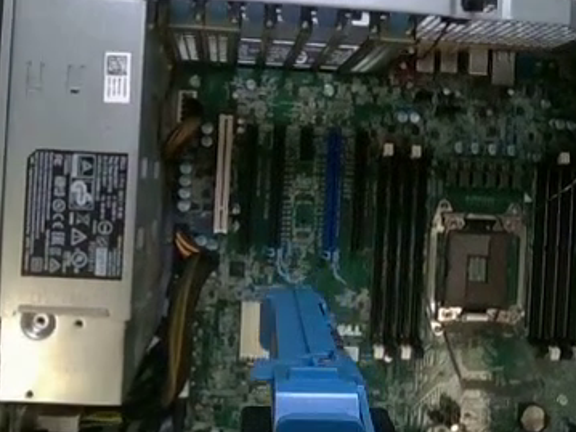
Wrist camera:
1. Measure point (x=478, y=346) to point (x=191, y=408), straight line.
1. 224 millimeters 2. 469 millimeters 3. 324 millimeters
1. 224 millimeters
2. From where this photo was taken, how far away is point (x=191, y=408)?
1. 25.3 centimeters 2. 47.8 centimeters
2. 47.8 centimeters
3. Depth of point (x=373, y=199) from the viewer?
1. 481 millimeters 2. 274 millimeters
1. 481 millimeters
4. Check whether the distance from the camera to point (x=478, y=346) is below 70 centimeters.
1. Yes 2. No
1. Yes
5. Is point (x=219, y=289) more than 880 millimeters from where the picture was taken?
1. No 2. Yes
1. No
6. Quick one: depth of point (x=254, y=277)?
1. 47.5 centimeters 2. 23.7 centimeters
1. 47.5 centimeters
